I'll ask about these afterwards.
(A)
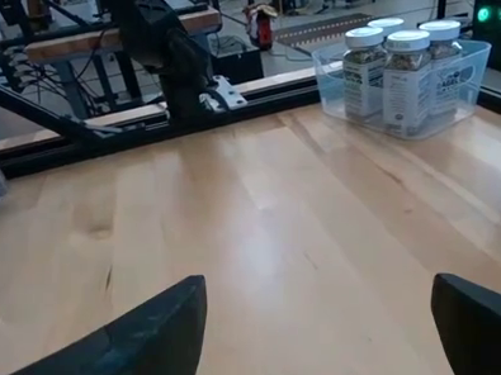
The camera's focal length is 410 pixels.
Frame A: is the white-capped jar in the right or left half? Right
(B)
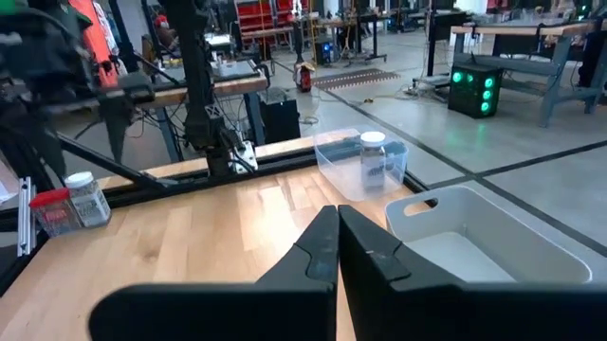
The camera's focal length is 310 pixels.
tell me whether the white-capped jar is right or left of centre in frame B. Left
